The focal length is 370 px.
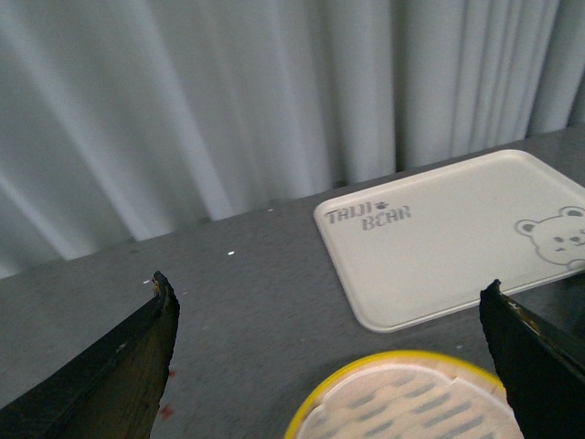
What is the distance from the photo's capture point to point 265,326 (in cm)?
46.7

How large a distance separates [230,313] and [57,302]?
0.312 metres

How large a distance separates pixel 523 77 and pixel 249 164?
470 millimetres

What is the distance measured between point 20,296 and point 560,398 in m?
0.756

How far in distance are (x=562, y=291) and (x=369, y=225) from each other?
0.857 feet

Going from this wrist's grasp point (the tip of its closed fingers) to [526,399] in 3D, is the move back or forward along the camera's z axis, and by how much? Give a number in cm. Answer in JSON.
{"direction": "back", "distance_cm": 2.1}

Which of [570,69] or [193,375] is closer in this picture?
[193,375]

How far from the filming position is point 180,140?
1.837ft

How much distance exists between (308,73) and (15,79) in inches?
15.37

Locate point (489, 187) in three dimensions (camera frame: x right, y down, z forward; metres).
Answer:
(0.321, -0.060, 0.589)

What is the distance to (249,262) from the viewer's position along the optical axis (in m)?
0.573

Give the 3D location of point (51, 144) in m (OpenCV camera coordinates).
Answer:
(-0.354, -0.117, 0.532)

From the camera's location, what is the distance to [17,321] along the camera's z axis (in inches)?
22.49

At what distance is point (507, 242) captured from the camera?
19.17 inches

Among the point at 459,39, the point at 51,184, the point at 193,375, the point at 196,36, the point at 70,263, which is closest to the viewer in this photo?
the point at 193,375

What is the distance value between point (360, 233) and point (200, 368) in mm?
299

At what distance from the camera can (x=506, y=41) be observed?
541 millimetres

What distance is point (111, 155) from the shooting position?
0.555 m

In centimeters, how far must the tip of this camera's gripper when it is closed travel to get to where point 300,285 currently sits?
41.4

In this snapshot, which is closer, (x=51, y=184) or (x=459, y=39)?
(x=459, y=39)

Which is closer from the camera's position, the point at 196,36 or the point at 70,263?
the point at 196,36

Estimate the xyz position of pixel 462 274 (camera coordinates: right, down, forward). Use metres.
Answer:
(0.217, 0.063, 0.460)

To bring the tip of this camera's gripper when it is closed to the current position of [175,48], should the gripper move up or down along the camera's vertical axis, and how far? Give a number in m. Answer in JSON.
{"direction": "up", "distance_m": 0.255}

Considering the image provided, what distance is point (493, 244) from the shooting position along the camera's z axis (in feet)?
1.606

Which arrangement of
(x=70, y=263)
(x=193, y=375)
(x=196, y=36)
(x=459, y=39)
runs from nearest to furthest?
(x=193, y=375) → (x=196, y=36) → (x=459, y=39) → (x=70, y=263)

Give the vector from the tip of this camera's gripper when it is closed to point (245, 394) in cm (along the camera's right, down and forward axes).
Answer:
(-6.0, 16.6, 30.0)

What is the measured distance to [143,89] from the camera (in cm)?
51.0
